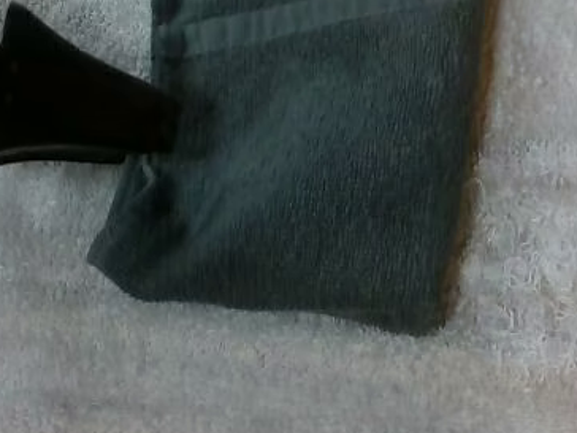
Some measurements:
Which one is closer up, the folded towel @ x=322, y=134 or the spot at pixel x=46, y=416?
The folded towel @ x=322, y=134 sits closer.

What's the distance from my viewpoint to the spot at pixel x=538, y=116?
The camera is 33.1 cm from the spot at pixel x=538, y=116.

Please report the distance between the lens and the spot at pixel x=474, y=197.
I'd estimate 33.5 cm.

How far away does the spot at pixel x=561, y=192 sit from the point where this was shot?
Close to 32.3 cm.

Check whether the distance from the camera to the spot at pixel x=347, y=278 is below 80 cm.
Yes.

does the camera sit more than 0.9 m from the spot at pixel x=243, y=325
No.

